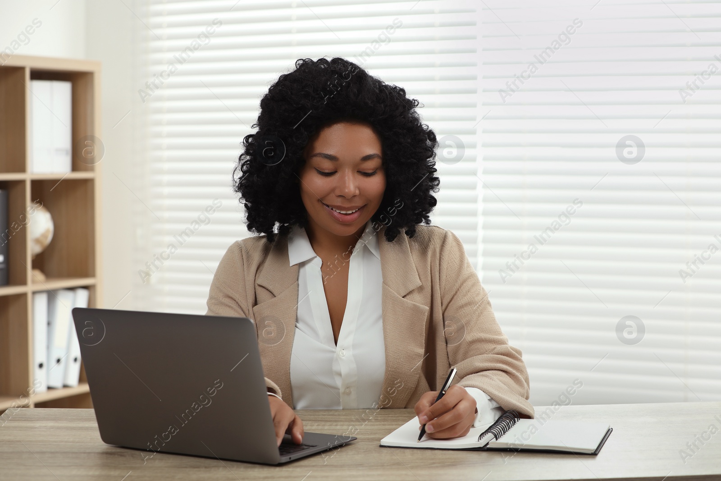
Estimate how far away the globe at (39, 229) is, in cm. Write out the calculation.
Edges: (35, 202), (35, 256)
Real span ≈ 24.2 cm
Span in the image = 256 - 202 = 54 px
Focal length ≈ 650 px
Depth = focal length · real span / span in the image = 650 · 24.2 / 54 = 291.3 cm
